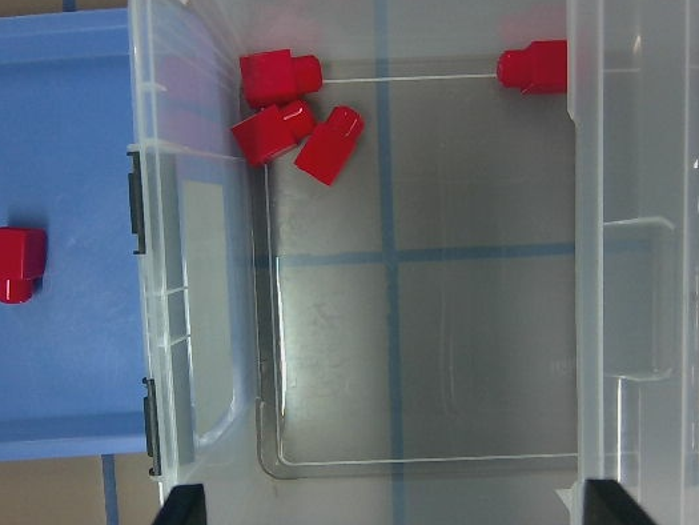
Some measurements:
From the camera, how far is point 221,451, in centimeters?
About 39 cm.

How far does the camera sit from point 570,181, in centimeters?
It's about 46 cm away.

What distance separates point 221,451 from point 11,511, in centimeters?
23 cm

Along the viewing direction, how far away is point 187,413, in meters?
Roughly 0.33 m from the viewpoint.

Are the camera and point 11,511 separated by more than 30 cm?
Yes

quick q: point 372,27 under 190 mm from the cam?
No

